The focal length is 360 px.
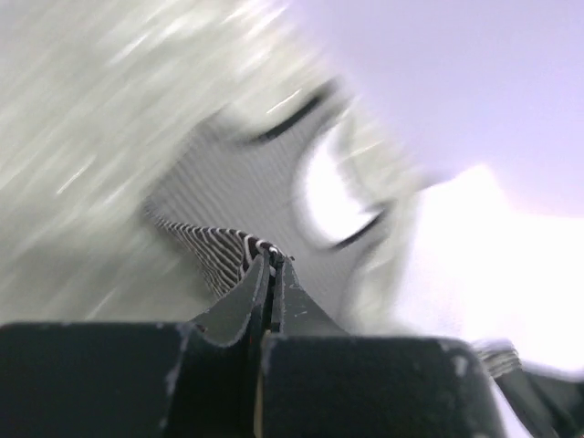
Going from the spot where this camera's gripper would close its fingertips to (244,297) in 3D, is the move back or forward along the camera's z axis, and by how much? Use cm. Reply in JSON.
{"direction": "back", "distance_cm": 5.3}

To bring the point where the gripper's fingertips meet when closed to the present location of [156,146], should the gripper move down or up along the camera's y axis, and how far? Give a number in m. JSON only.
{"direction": "up", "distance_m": 0.086}

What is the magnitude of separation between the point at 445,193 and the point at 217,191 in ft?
1.611

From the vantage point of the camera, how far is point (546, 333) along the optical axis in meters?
0.710

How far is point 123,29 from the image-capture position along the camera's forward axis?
292mm

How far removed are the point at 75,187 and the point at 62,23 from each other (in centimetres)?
12.1

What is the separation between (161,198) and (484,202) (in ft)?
2.380

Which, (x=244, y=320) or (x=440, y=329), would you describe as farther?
(x=440, y=329)

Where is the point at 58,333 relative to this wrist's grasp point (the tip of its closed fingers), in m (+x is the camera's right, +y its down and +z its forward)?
(-0.016, -0.007, -0.116)

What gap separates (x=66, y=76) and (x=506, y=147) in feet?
1.984

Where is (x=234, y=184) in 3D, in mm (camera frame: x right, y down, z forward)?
(-61, -40, 390)

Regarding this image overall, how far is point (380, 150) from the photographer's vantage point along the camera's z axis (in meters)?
0.601

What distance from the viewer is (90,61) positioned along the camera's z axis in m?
0.278

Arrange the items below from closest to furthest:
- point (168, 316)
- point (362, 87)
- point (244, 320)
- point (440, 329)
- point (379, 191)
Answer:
1. point (244, 320)
2. point (168, 316)
3. point (362, 87)
4. point (379, 191)
5. point (440, 329)

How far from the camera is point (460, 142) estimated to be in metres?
0.605

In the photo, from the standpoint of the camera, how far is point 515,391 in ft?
1.109

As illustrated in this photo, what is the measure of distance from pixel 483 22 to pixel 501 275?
60.4cm

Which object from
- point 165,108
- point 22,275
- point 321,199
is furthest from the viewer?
point 321,199

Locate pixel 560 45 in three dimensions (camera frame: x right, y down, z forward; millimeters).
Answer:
(281, -184, 369)

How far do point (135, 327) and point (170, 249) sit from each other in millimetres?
325

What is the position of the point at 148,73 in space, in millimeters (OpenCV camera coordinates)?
(-125, -130, 311)

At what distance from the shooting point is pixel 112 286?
1.005 ft

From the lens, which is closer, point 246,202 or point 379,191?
point 246,202

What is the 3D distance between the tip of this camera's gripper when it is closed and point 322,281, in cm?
38.2

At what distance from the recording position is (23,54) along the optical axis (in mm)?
247

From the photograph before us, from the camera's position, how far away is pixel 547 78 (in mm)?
415

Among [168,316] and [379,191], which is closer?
[168,316]
